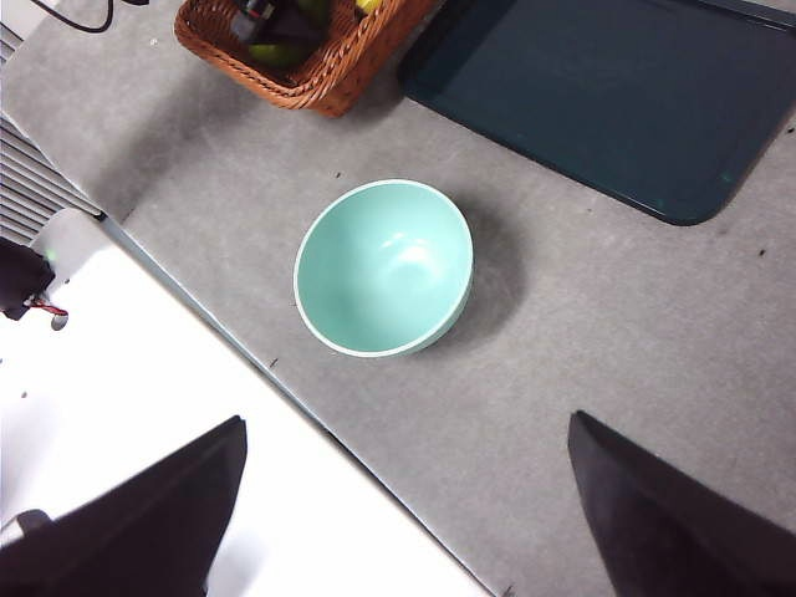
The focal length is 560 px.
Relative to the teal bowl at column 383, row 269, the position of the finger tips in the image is lower.
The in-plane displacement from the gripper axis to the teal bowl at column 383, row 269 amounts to 2 centimetres to the left and 6 centimetres down.
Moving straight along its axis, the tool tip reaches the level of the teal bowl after 28 centimetres.
